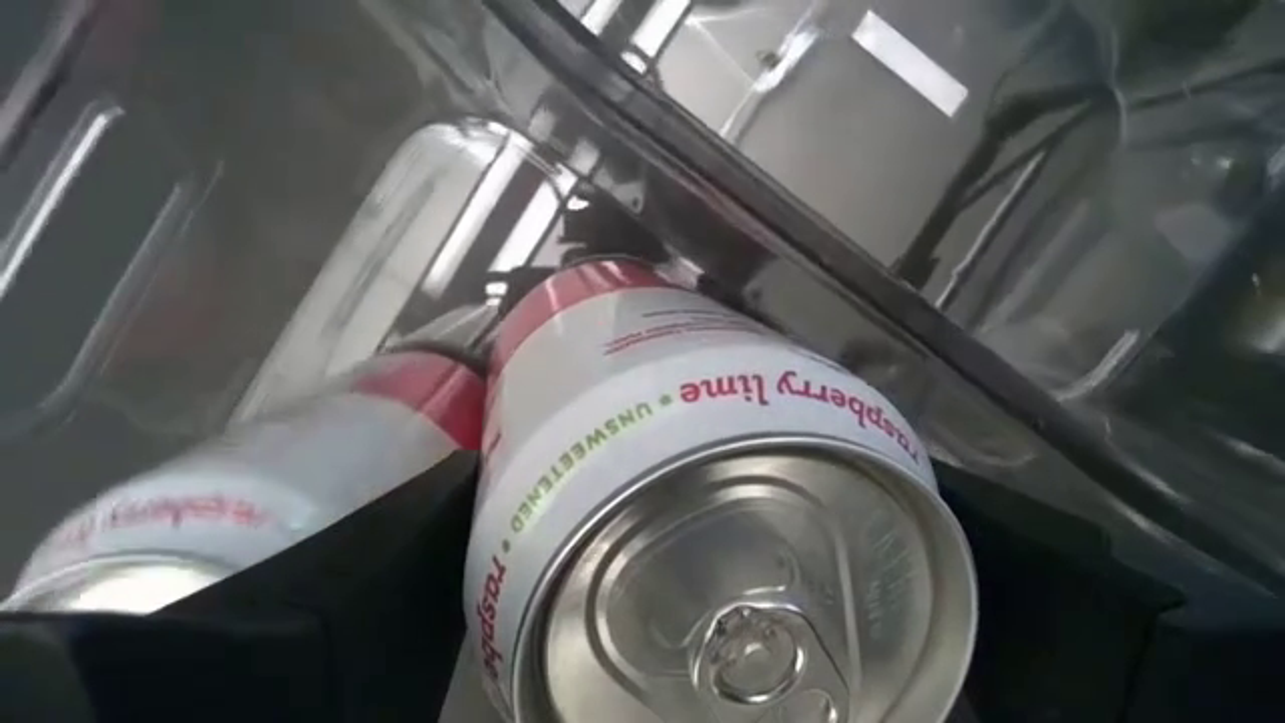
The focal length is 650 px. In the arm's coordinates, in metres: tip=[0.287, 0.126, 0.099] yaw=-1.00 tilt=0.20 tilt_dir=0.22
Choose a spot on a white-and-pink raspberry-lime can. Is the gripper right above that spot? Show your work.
White-and-pink raspberry-lime can: at (683, 525)
Going straight down, the gripper lands at: (708, 482)
Offset right in the image ≈ -0.009 m
Offset up in the image ≈ 0.008 m (measured in the arm's xy plane; from this camera angle, the point appears below the landing spot)
Image right, in the arm's axes = (cos(yaw), sin(yaw)) = (cos(-1.00), sin(-1.00)) = (0.540, -0.841)
Image up, in the arm's axes = (-sin(yaw), cos(yaw)) = (0.841, 0.540)
Move = offset right × image right + offset up × image up = -0.009 × (0.540, -0.841) + 0.008 × (0.841, 0.540) = (0.002, 0.012) m
New position = tip + move = (0.287, 0.126) + (0.002, 0.012) = (0.289, 0.138) m
Length of the move = √(0.002² + 0.012²) = 0.012 m
Lined up (within 0.02 m)? 0.012 < 0.02, so yes
